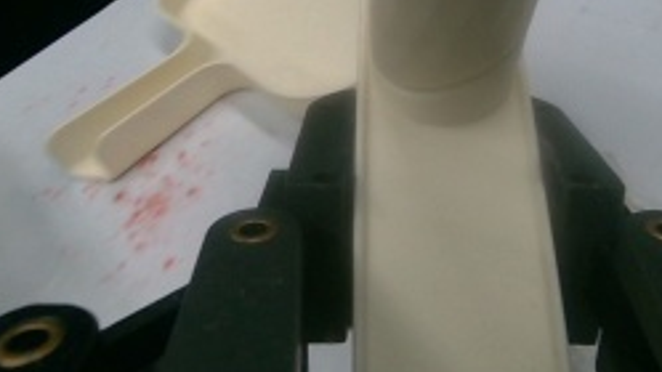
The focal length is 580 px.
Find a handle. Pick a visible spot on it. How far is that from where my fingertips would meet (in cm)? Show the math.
Where the fingertips would meet: pixel (427, 155), depth: about 11.2 cm
Handle: pixel (107, 139), depth: about 24.4 cm
Ahead = object depth - fingertip depth = 24.4 - 11.2 = 13.2 cm
Right of the fingertips: about -12.5 cm
Down from the fingertips: about 0.1 cm
Straight-line distance = sqrt(ahead^2 + right^2 + down^2) = sqrt(13.2^2 + (-12.5)^2 + 0.1^2) = 18.2 cm
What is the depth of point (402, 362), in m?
0.069
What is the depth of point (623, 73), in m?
0.216
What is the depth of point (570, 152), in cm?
8.7
